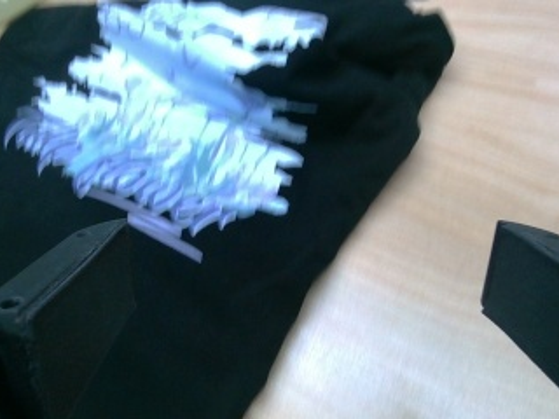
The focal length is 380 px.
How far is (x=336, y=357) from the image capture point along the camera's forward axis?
0.162m

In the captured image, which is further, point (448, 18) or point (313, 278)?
point (448, 18)

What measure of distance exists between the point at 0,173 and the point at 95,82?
96 mm

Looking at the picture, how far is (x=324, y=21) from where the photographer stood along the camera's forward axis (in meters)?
0.234

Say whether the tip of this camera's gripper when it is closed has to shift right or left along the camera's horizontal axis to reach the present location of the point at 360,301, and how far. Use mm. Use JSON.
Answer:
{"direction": "right", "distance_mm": 30}

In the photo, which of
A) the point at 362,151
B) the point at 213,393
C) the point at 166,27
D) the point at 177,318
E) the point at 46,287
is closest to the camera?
the point at 46,287

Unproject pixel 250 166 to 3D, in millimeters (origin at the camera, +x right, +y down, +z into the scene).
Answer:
(-17, -26, 228)

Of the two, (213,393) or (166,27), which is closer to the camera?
(213,393)

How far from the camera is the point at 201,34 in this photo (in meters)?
0.269

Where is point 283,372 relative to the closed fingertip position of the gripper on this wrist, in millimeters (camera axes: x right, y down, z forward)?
(-5, 63, 49)

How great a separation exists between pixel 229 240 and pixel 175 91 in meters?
0.136

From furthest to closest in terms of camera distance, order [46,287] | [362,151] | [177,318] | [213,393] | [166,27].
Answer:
1. [166,27]
2. [362,151]
3. [177,318]
4. [213,393]
5. [46,287]

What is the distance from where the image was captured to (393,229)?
0.193 metres

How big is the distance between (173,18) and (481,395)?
0.999 feet

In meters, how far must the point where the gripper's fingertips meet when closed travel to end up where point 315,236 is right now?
0.083

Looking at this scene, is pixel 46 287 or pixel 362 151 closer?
pixel 46 287

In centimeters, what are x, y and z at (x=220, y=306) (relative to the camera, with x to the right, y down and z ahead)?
(-2.8, 4.6, 18.1)

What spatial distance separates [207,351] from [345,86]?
0.162 metres

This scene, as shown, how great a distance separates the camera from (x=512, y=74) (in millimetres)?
249

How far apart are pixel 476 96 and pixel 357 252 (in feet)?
0.447

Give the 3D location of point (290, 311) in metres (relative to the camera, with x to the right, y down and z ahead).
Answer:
(0.005, 0.047, 0.175)

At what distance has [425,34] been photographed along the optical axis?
9.28 inches

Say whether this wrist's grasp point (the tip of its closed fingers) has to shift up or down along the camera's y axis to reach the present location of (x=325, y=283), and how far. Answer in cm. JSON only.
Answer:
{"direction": "down", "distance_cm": 2.9}

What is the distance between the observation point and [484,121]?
22.8cm

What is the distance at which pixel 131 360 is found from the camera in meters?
0.172

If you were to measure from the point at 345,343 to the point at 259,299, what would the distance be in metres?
0.043

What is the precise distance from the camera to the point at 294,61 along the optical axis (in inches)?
8.91
